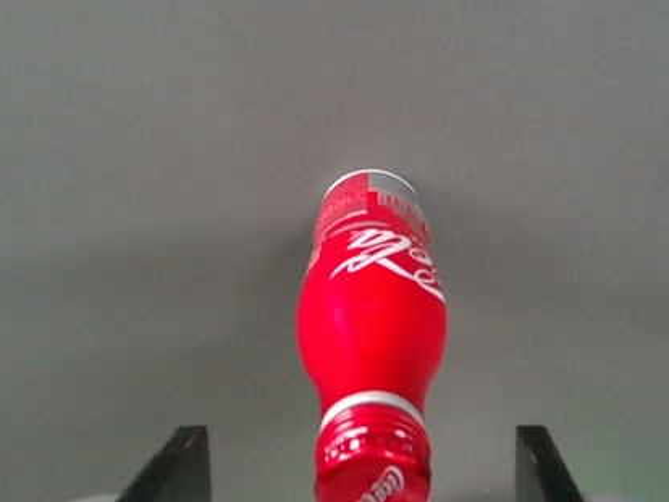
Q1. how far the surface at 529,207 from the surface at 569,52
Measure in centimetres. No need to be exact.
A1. 8 cm.

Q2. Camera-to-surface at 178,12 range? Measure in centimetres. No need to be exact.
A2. 28 cm.

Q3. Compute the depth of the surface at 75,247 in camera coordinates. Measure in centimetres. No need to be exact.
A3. 32 cm.

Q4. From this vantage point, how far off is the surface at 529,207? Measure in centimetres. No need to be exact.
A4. 31 cm.

